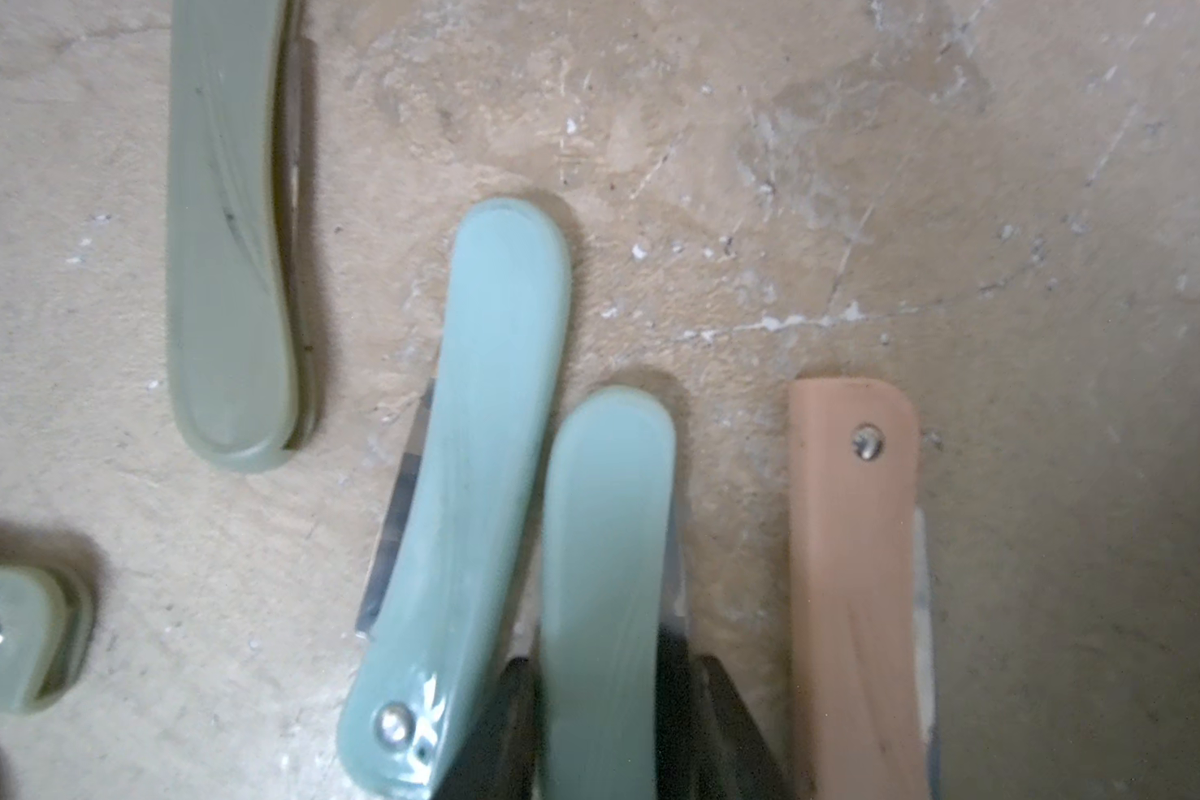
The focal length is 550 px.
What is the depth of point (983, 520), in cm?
10.2
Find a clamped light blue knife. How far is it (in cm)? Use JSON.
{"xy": [605, 538], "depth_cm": 9.2}
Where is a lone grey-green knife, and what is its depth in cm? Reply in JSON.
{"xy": [230, 214], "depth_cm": 9.9}
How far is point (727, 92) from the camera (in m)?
0.112
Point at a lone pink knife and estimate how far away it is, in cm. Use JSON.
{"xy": [858, 611], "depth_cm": 9.2}
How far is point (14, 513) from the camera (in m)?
0.103
